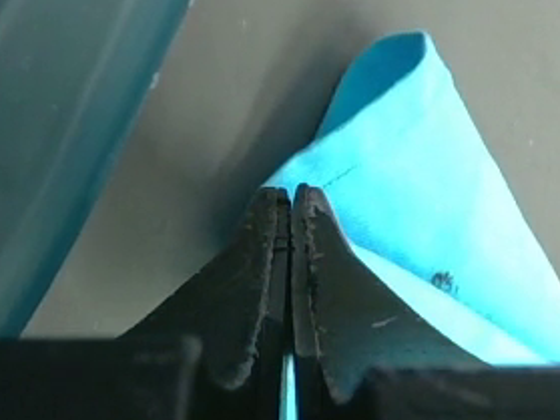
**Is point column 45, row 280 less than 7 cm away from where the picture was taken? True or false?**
False.

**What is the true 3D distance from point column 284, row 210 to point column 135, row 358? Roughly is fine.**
10 cm.

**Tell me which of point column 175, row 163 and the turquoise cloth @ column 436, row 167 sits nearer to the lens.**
Point column 175, row 163.

